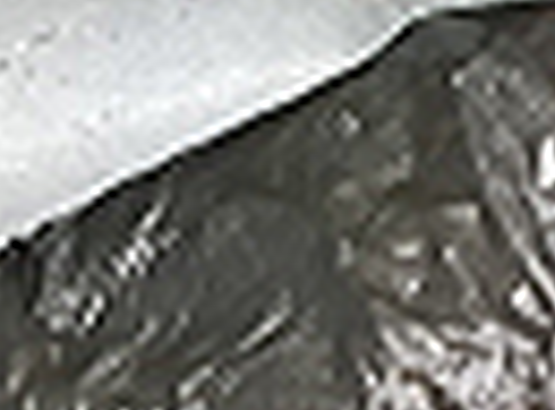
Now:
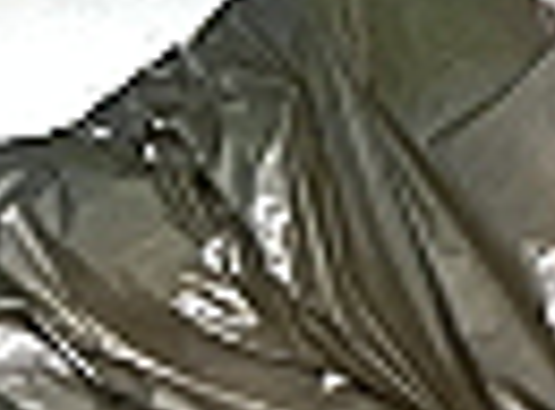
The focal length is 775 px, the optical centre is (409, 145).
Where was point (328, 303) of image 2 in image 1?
out of view
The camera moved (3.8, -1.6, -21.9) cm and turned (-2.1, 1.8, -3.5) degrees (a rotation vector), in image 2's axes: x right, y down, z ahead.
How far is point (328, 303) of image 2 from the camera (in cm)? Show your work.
Same point in image 1: out of view, so can't triangulate
Depth: about 12.8 cm
